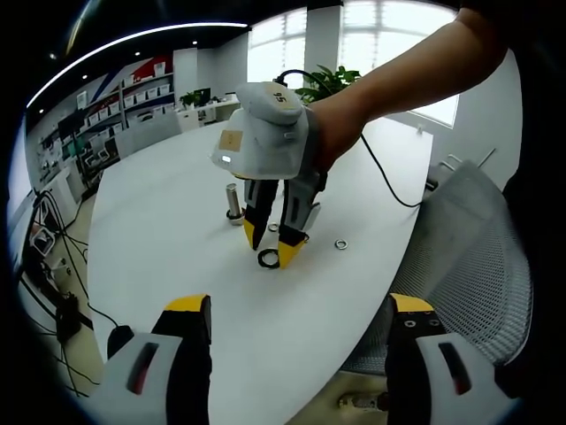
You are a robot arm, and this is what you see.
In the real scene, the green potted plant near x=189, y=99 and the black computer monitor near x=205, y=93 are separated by 42.9 centimetres, point to point.
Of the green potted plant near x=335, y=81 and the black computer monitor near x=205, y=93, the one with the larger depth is the black computer monitor.
